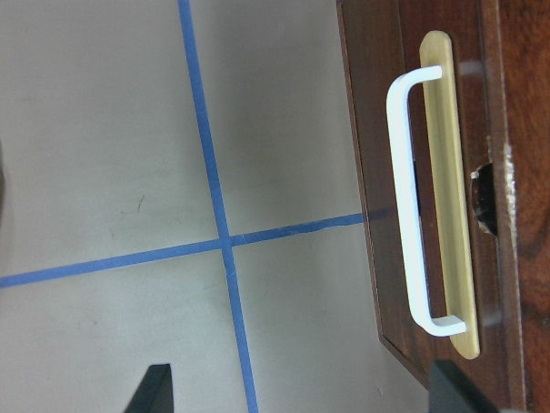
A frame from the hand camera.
If the robot kept only the left half of the image, would the white curved handle still be visible? no
Poking the white curved handle so it moves toward the image's vertical centre line: right or left side? right
